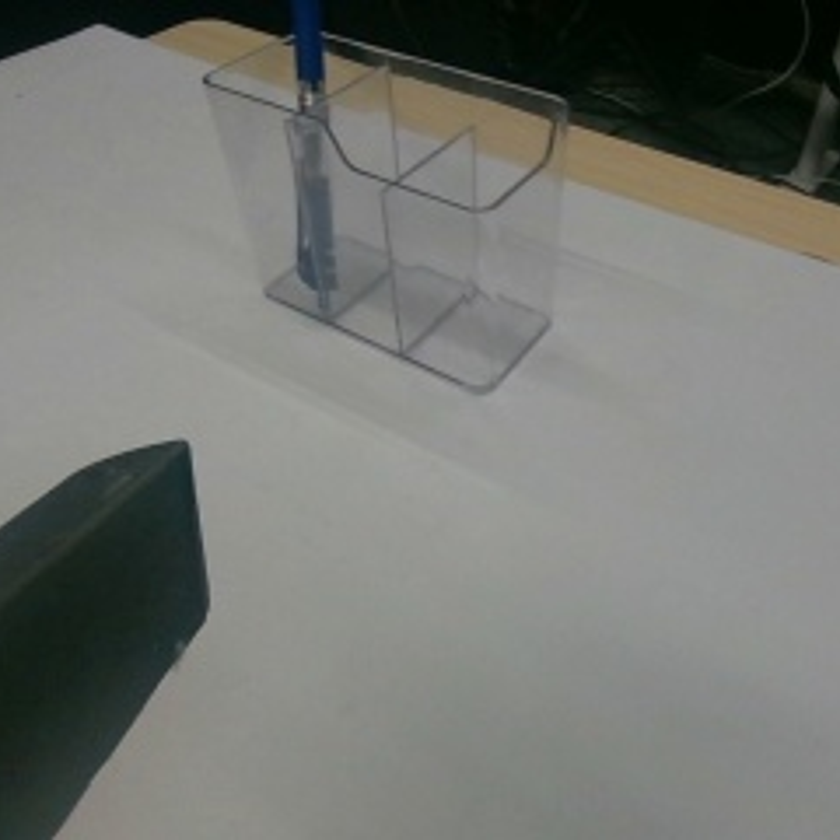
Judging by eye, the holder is 26.6 cm from the camera.
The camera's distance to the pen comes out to 26.8 cm.
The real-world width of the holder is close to 13.2 cm.
